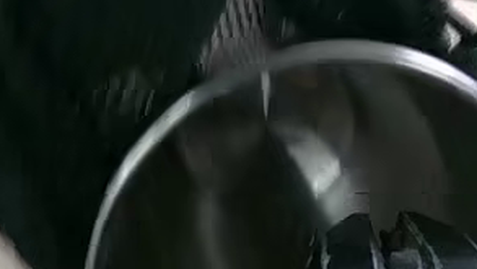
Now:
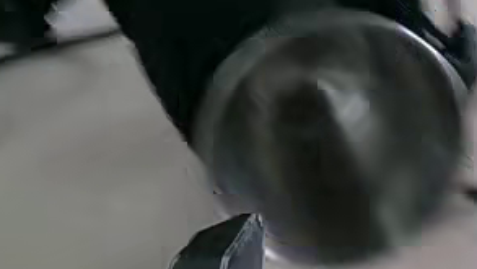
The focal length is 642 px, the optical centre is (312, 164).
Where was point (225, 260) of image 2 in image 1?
on the gripper
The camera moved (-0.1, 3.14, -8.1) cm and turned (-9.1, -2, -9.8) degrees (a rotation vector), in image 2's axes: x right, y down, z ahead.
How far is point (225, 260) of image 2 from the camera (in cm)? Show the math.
In image 1: it moves with the camera, so can't triangulate
Estimated depth ≈ 7.7 cm
